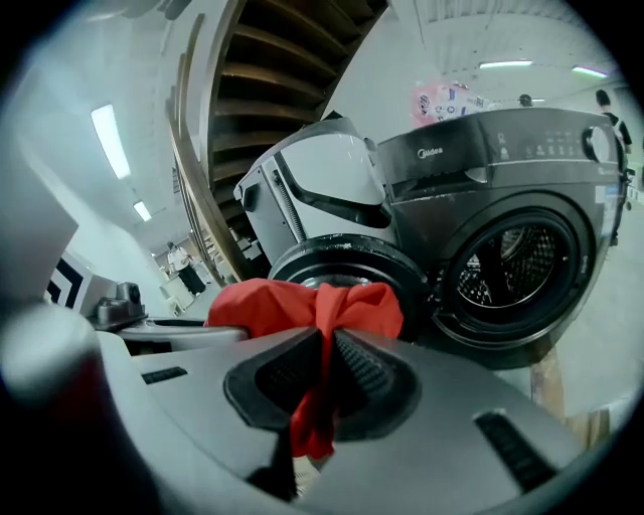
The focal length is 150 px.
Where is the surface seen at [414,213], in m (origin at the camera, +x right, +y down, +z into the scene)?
(0.187, -0.086, 0.295)

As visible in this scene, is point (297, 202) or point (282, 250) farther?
point (282, 250)

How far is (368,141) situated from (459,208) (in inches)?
46.75

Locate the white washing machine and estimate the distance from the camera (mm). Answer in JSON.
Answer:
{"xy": [332, 190], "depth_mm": 515}

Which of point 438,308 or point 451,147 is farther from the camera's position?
point 438,308

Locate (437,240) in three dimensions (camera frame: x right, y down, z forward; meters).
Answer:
(0.241, -0.028, 0.290)

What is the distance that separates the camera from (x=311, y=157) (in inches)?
18.85

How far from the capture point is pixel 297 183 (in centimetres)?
53.3

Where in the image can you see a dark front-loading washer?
(512, 261)

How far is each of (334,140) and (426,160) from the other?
35.2 cm

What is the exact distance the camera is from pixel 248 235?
5.486 ft

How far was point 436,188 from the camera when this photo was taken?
24.2cm

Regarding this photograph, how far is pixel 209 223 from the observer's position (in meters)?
1.061

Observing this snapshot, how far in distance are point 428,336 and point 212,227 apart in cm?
153.3

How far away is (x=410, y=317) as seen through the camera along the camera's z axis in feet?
1.093

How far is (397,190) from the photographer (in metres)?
0.294

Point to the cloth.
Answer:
[314,431]

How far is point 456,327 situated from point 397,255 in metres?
0.357

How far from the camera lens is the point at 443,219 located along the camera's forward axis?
0.853 ft

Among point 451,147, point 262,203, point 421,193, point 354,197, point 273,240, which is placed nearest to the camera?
point 451,147
